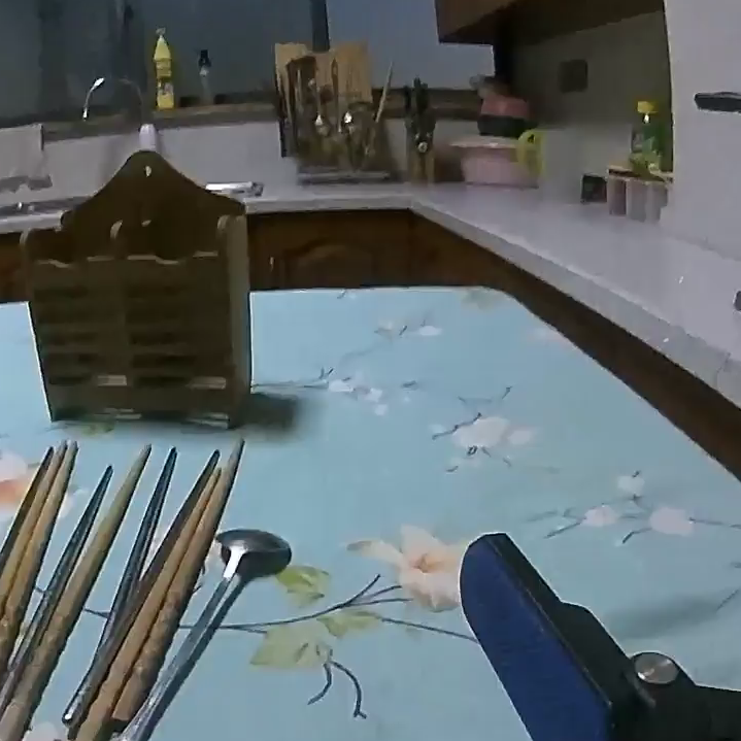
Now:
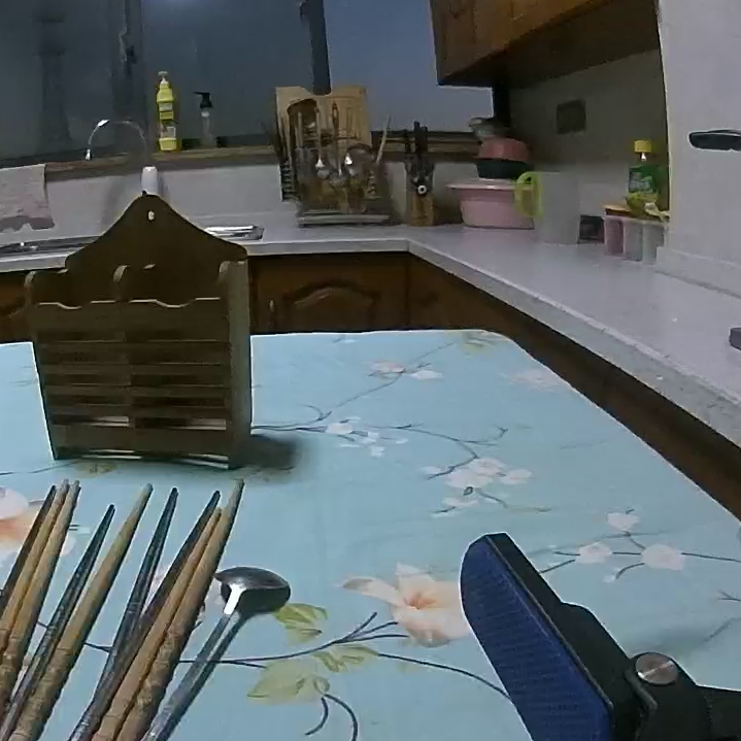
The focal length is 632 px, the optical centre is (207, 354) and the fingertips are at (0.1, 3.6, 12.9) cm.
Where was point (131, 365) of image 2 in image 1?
[129, 323]
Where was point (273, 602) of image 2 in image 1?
[275, 565]
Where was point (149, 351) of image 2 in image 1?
[147, 309]
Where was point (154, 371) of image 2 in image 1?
[152, 329]
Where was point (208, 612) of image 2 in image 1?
[208, 575]
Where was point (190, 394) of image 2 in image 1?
[189, 351]
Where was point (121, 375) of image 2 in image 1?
[119, 334]
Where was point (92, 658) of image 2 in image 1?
[90, 623]
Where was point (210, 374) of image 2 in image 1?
[209, 331]
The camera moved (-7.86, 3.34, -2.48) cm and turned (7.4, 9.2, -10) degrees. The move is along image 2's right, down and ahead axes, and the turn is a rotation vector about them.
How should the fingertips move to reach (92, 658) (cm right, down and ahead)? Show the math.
In image 1: (90, 623)
Lens distortion: too large to triangulate
Depth by eye ≈ 21.8 cm
Right of the camera ≈ -4.4 cm
Down from the camera ≈ 11.6 cm
Offset = (right, down, depth) - fingertips = (-4.4, 11.6, 21.8) - (0.1, 3.6, 12.9) = (-4.5, 8.0, 8.9) cm
If I closed now, would that point be between the fingertips? no
